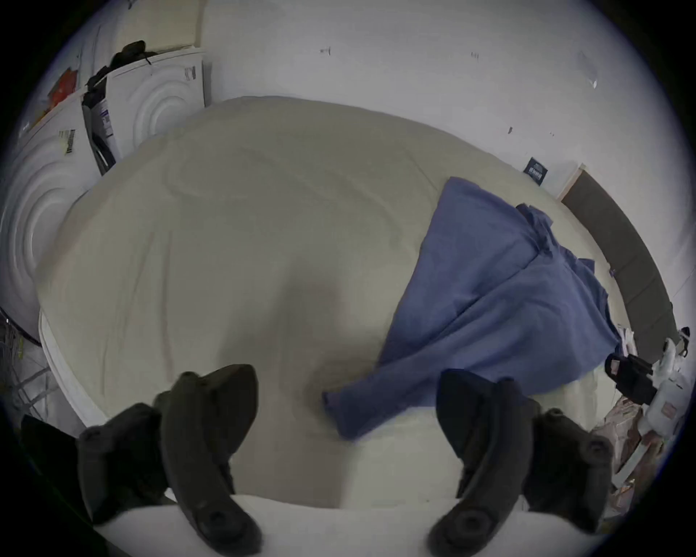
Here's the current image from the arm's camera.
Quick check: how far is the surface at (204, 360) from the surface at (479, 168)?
72.6 cm
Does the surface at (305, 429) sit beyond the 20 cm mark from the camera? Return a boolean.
false
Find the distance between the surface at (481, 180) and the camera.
40.5 cm
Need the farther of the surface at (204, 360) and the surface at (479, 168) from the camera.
the surface at (479, 168)
